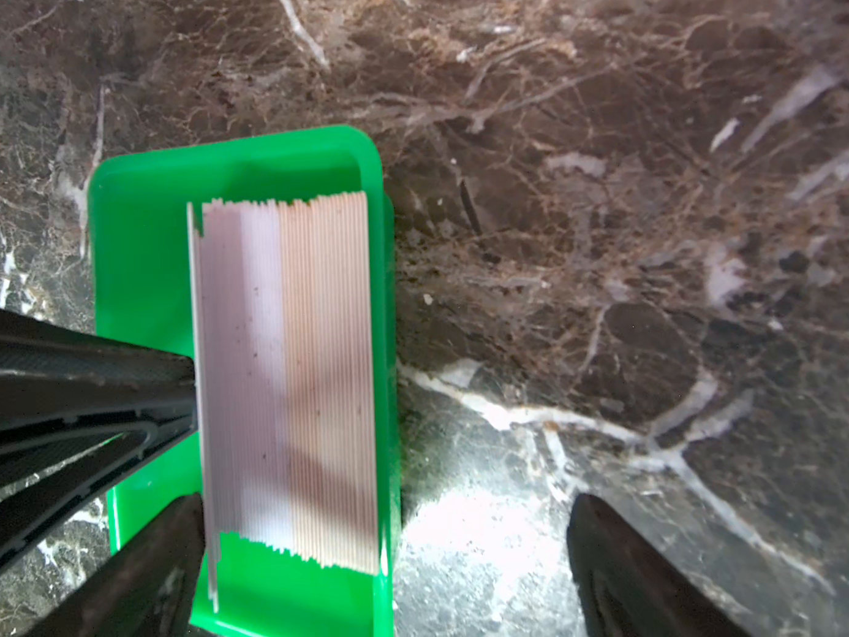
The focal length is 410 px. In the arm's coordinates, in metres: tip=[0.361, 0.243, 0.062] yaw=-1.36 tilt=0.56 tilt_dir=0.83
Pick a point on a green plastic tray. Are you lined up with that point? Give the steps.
Green plastic tray: pixel (280, 595)
Spot straight below the gripper: (382, 514)
Offset right in the picture ≈ -0.039 m
Offset up in the picture ≈ -0.039 m
Picture right, in the arm's axes = (cos(yaw), sin(yaw)) = (cos(-1.36), sin(-1.36)) = (0.209, -0.978)
Picture up, in the arm's axes = (-sin(yaw), cos(yaw)) = (0.978, 0.209)
Move = offset right × picture right + offset up × picture up = -0.039 × (0.209, -0.978) + (-0.039) × (0.978, 0.209) = (-0.046, 0.030) m
Target = tip + move = (0.361, 0.243) + (-0.046, 0.030) = (0.315, 0.273) m
Distance to move = √((-0.046)² + 0.030²) = 0.055 m
Lined up (within 0.02 m)? 0.055 ≥ 0.02, so no
